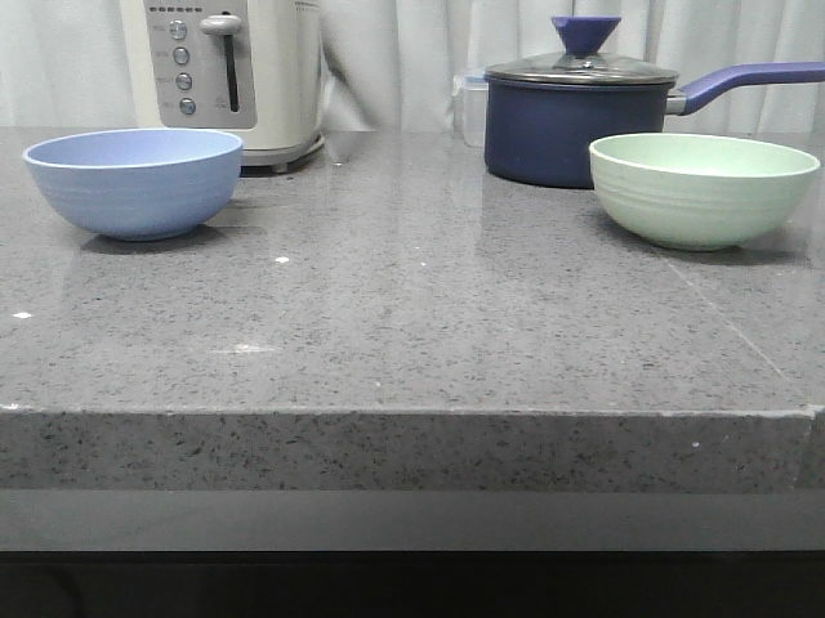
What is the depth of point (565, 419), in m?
0.24
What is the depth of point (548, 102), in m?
0.52
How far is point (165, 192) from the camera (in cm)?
38.1
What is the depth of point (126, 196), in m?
0.37
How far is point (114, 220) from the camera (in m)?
0.38
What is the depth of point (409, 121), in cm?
82.5
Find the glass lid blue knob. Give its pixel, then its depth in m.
(587, 37), 0.554 m
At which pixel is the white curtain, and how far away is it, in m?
(391, 65), 0.836 m
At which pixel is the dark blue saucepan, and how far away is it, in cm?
(545, 115), 52.8 cm
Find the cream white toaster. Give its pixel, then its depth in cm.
(246, 70), 54.2 cm
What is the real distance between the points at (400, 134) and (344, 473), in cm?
67.1
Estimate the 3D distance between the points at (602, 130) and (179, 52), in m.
0.36
